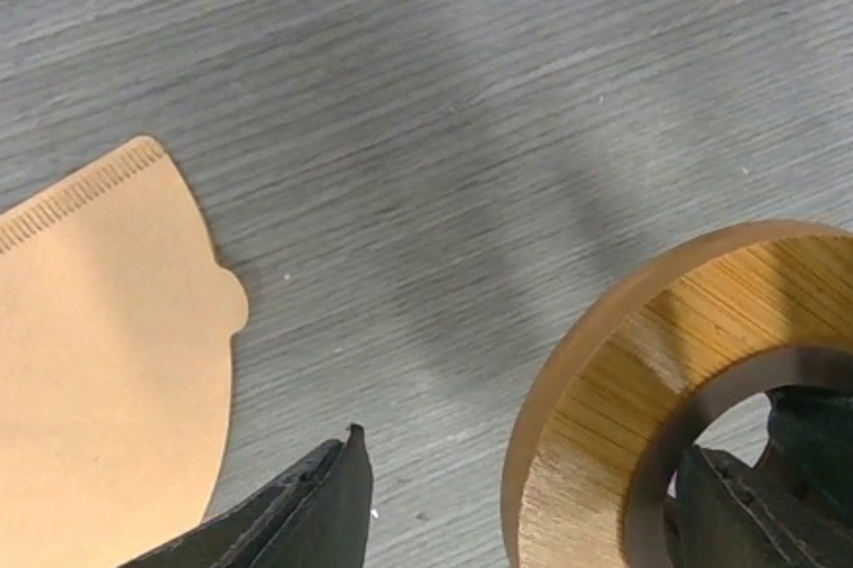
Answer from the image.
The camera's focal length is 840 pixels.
Operator: In which direction and by how much should the end effector translate sideways to align with the brown paper cone at (16, 378)? Roughly is fine.
Robot: 141 mm left.
Operator: Tell me how much farther the gripper must advance to line up with the round wooden collar. Roughly is fine.
Robot: 17 mm.
Operator: Figure out whether the round wooden collar lies left or right of the hand.
Robot: Right.
Operator: How far ahead of the fingertips, along the gripper's axis, is the brown paper cone at (16, 378)? Roughly is fine.
Robot: 61 mm.
